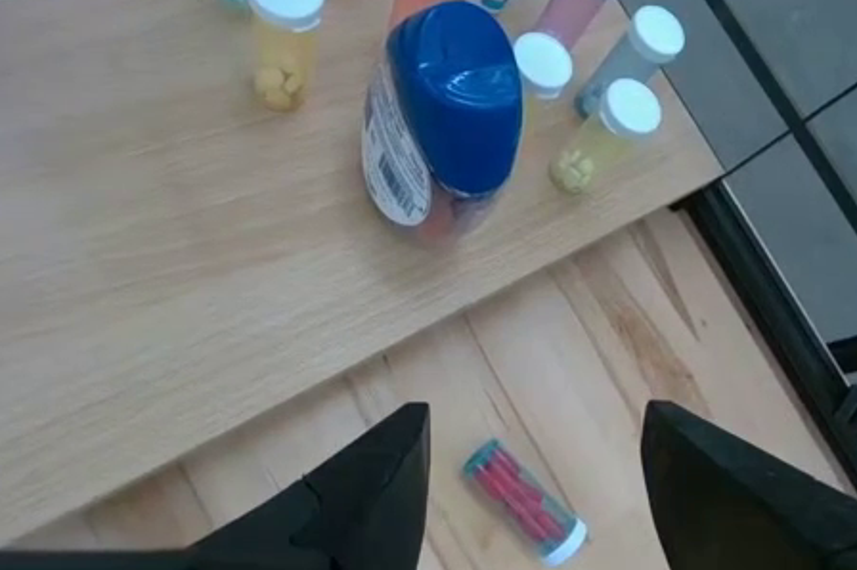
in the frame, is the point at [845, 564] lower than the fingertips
yes
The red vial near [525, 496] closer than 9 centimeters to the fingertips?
no
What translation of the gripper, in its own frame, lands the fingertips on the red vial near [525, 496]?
right 1.0 centimeters, down 12.6 centimeters, forward 15.2 centimeters
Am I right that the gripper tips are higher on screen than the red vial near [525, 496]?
yes
